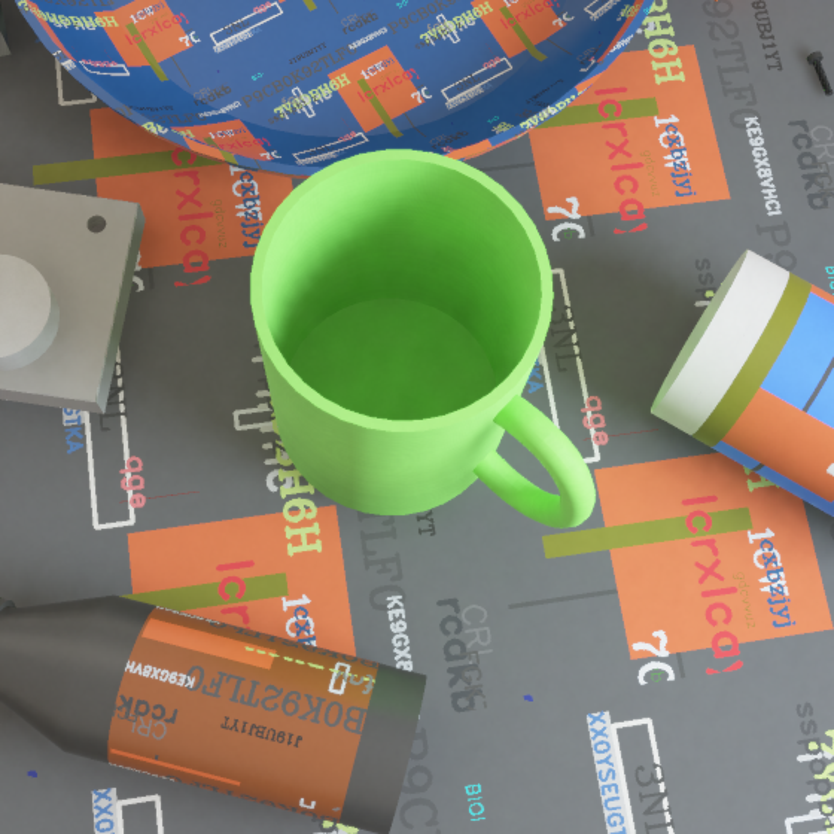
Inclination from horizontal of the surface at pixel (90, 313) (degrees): 0
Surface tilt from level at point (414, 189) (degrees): 90
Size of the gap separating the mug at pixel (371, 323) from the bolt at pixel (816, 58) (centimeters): 17
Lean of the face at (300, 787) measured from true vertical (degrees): 47
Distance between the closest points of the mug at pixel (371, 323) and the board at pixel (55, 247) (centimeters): 6
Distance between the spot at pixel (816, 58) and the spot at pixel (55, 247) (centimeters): 29
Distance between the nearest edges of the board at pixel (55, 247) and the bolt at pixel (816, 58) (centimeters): 26
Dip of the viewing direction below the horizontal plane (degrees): 74
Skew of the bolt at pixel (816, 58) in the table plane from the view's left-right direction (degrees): 74
